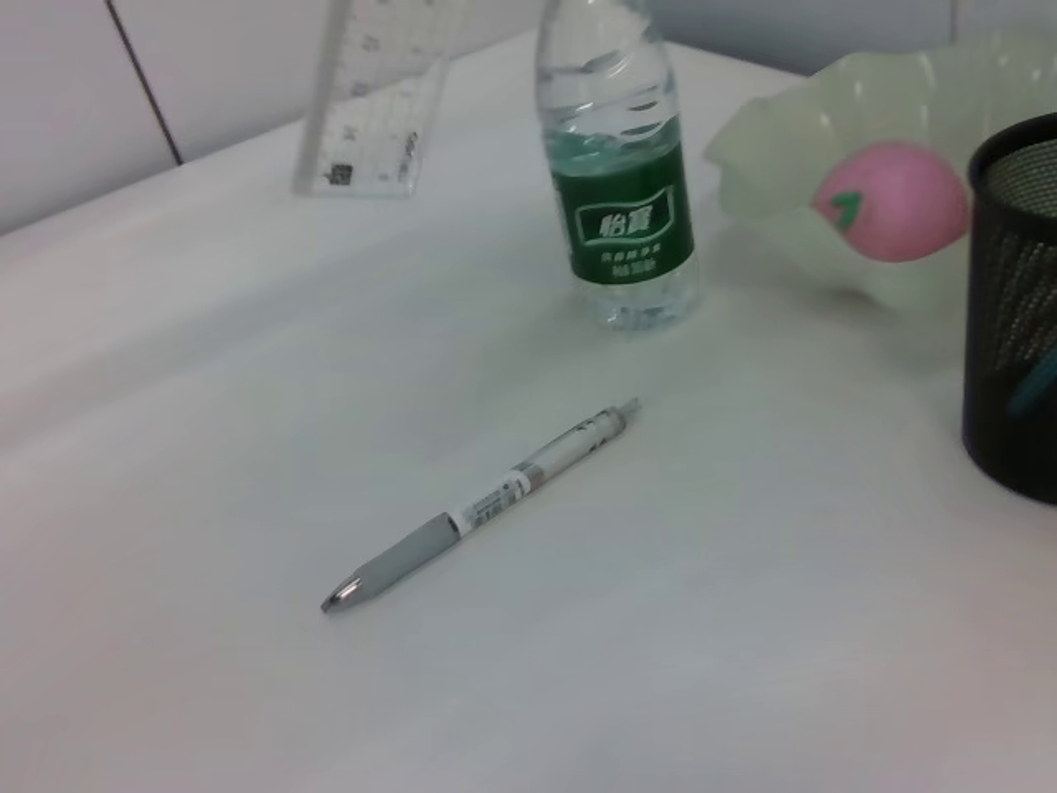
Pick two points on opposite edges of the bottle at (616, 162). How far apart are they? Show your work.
True size ≈ 5.8 cm
Edges: (549, 171), (682, 154)
Size in the image = √((682 − 549)² + (171 − 154)²) = 134 px
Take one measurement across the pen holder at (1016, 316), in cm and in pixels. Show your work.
True size ≈ 11.8 cm
Edges: (1009, 128), (1009, 489)
Size in the image = 489 − 128 = 361 px
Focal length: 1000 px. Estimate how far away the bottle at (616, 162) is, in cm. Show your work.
Depth = focal length × true size ÷ size in the image = 1000 × 5.8 ÷ 134 = 43.3 cm
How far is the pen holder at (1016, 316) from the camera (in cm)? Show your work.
Depth = focal length × true size ÷ size in the image = 1000 × 11.8 ÷ 361 = 32.7 cm
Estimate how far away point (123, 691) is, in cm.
35.4
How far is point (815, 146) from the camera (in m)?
0.521
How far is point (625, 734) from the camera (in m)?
0.295
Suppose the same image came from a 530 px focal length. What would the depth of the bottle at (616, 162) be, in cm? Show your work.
Depth = focal length × true size ÷ size in the image = 530 × 5.8 ÷ 134 = 22.9 cm
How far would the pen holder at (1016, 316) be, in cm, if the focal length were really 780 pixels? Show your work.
Depth = focal length × true size ÷ size in the image = 780 × 11.8 ÷ 361 = 25.5 cm
